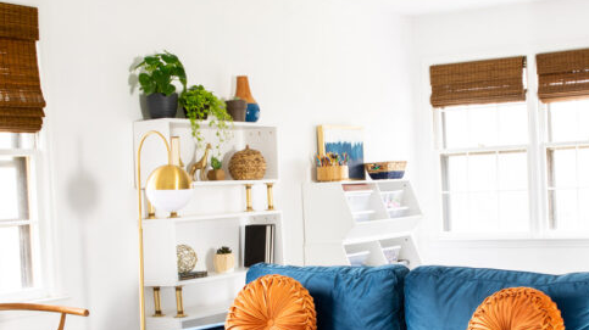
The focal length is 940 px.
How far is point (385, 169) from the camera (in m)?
7.348
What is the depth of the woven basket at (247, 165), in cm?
583.6
